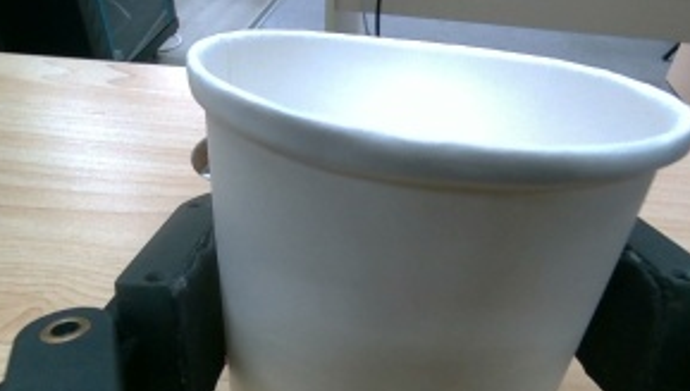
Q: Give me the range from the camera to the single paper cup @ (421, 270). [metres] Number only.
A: 0.050
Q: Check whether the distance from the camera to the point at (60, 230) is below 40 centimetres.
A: Yes.
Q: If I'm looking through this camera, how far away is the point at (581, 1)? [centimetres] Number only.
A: 125.3
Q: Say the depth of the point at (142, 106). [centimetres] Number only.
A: 27.2
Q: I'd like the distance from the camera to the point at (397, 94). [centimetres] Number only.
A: 10.4
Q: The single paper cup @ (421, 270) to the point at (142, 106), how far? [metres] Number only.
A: 0.255
